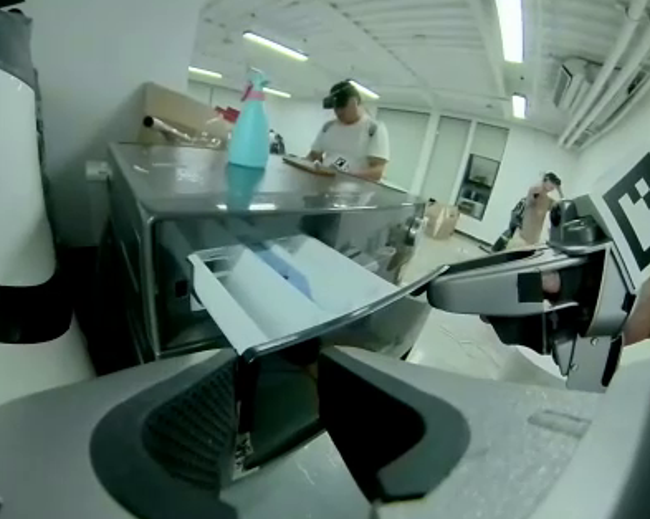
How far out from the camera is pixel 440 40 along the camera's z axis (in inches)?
92.90

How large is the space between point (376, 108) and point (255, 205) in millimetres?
6217

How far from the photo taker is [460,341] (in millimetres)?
2054

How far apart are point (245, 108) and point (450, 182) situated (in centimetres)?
574.5

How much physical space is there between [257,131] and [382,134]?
1310 millimetres

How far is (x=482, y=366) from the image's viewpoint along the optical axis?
1.816m

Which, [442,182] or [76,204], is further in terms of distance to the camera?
[442,182]

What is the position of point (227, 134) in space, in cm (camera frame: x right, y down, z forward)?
(-40.8, -53.2, 91.9)

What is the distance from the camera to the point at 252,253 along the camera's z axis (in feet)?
0.697

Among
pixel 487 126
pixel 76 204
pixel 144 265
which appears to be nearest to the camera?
pixel 144 265

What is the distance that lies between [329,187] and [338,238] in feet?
0.455

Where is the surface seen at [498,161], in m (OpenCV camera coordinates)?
(3.786, -1.946, 4.676)

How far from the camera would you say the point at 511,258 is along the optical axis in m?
0.209

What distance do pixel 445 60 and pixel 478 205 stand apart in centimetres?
323.1

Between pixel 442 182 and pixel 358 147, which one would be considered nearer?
pixel 358 147

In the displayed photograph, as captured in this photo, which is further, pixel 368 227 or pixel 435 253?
pixel 435 253

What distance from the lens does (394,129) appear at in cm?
520.2

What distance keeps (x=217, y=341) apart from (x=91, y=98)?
152.3 centimetres

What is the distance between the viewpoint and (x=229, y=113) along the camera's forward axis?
876 mm

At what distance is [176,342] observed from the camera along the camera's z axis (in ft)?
0.678

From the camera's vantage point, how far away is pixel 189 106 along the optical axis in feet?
3.968

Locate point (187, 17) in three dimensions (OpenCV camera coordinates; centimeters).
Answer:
(-80.6, -150.5, 95.7)

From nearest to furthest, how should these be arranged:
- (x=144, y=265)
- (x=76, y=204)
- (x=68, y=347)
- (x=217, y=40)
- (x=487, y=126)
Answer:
(x=144, y=265) < (x=68, y=347) < (x=76, y=204) < (x=217, y=40) < (x=487, y=126)
